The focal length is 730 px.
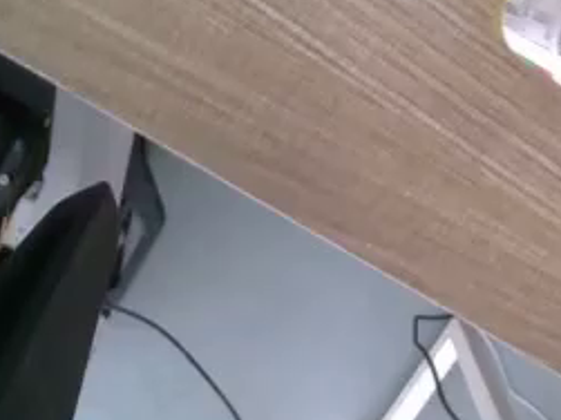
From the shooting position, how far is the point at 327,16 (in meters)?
0.26

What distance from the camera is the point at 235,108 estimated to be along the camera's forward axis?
0.27 meters

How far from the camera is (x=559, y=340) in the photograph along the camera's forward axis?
32.7cm

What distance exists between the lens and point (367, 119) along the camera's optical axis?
0.27 meters

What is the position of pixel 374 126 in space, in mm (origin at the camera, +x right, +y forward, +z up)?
(36, 275, 32)

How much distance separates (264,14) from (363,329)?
1.04 metres

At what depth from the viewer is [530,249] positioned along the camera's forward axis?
312 mm

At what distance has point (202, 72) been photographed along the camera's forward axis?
0.860 ft

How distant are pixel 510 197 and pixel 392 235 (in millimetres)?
53

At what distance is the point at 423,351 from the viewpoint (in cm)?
126.8

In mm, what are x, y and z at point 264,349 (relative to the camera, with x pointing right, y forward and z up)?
(-24, 1266, -241)

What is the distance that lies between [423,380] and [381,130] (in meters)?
1.07

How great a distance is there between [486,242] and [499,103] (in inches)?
2.43

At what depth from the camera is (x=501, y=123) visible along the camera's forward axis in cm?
28.5

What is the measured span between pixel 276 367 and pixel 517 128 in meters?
1.04

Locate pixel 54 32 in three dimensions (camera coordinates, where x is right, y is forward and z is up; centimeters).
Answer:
(-7.5, 25.6, 6.0)

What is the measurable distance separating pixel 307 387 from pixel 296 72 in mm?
1096

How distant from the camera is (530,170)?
297 millimetres
